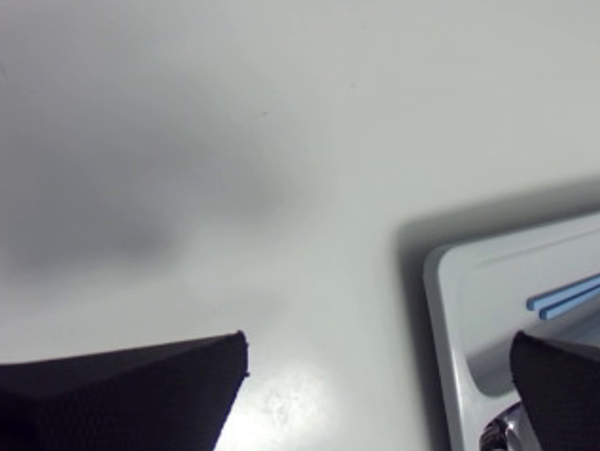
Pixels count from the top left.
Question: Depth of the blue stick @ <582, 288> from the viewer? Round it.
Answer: I'd estimate 10 inches.

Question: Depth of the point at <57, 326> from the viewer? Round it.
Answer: I'd estimate 6 inches.

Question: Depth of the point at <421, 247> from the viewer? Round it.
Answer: I'd estimate 9 inches.

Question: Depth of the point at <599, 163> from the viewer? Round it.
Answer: I'd estimate 11 inches.

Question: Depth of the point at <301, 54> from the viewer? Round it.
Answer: I'd estimate 8 inches.

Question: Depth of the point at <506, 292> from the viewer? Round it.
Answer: I'd estimate 9 inches.

